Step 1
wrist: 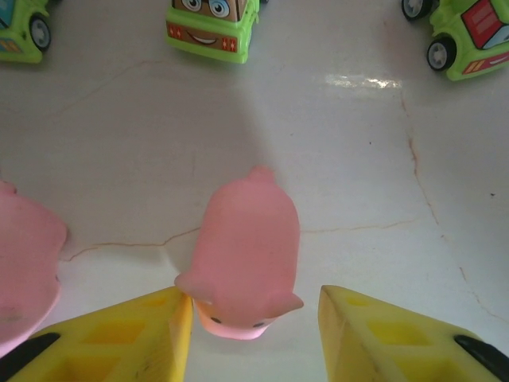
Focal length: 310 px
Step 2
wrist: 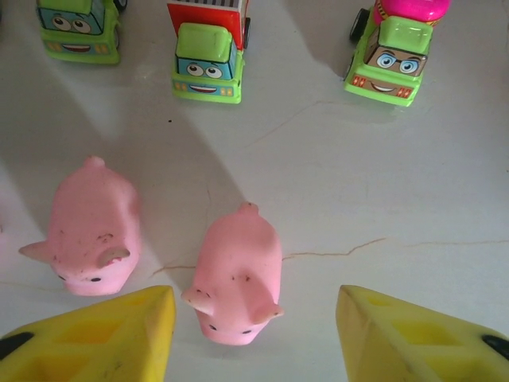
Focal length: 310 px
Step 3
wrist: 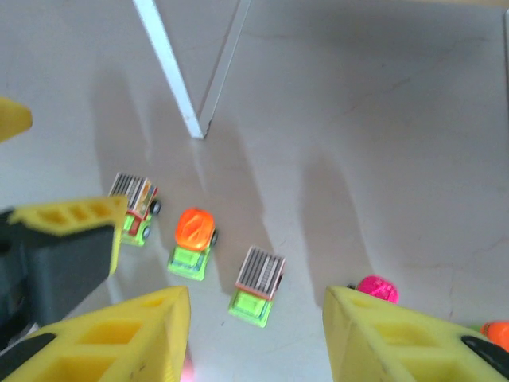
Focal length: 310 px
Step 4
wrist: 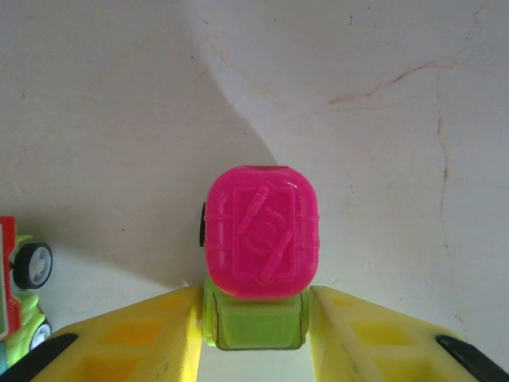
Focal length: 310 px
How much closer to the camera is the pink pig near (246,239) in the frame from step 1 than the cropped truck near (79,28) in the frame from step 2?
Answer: 3.4 cm
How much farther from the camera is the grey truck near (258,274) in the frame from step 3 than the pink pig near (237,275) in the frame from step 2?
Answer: 10.8 cm
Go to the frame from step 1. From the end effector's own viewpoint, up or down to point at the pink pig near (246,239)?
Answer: up
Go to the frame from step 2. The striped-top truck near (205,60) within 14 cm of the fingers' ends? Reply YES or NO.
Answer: YES
